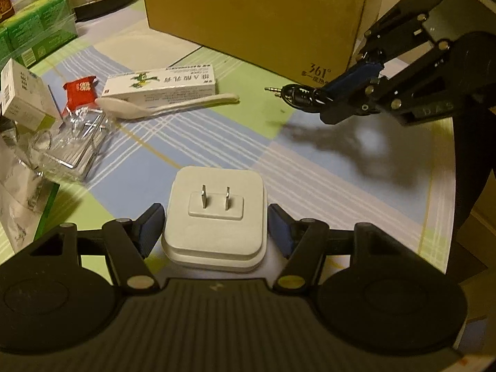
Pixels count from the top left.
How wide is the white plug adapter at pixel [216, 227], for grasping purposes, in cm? I'd say 5 cm.
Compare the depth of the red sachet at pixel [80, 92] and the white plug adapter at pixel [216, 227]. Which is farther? It would be the red sachet.
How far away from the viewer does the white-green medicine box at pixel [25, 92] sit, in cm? Looks like 19 cm.
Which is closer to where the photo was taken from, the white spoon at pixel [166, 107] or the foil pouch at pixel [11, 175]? Pretty sure it's the foil pouch.
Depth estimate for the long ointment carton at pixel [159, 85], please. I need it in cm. It's about 24 cm away.
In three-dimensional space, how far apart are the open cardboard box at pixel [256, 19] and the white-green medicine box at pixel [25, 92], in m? Close to 0.26 m.
